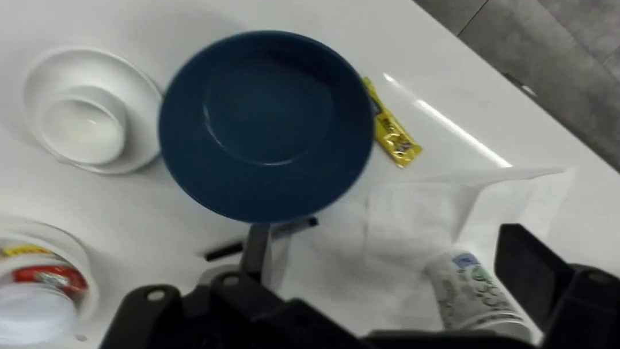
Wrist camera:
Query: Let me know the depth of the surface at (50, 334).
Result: 17.2 inches
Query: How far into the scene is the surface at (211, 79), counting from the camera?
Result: 14.8 inches
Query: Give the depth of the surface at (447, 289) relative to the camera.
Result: 18.6 inches
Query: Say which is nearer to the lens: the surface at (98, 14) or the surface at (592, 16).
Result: the surface at (98, 14)
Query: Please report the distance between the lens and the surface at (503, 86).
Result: 16.3 inches
